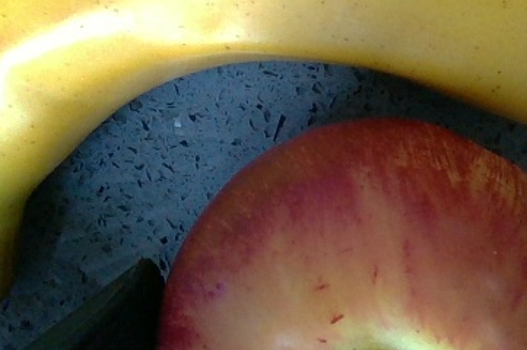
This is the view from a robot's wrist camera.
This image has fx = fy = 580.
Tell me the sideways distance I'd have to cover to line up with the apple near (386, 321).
left: 0.3 centimetres
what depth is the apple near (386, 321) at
~7.1 centimetres
